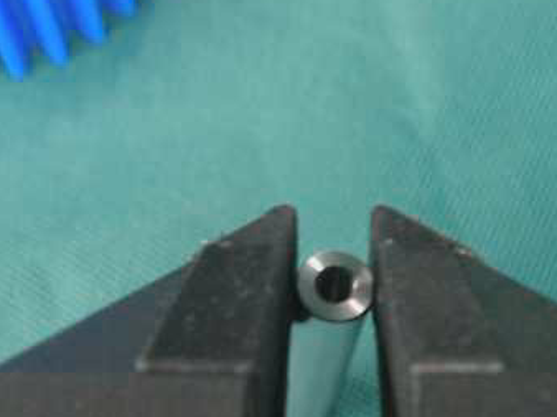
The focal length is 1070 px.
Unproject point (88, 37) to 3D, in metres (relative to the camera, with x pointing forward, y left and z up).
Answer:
(0.238, 0.042, 0.038)

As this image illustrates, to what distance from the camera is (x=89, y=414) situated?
8.9 centimetres

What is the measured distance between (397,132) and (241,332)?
0.418 ft

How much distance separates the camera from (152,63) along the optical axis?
238mm

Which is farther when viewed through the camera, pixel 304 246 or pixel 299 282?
pixel 304 246

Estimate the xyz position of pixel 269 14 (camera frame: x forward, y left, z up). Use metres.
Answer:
(0.244, 0.002, 0.044)

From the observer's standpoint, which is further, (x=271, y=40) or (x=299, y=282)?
(x=271, y=40)

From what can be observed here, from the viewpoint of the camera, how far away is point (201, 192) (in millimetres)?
223

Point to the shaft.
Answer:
(328, 346)

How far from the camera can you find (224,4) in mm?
245

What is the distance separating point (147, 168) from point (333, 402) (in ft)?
0.225

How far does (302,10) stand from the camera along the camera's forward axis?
0.244 meters

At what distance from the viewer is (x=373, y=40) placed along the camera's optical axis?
9.41 inches

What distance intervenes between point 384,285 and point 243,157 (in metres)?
0.103

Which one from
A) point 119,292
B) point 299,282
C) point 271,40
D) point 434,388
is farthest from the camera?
point 271,40

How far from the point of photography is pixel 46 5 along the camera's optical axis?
0.223 metres

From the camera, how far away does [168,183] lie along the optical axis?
22.4cm

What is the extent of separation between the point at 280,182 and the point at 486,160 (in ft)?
0.143
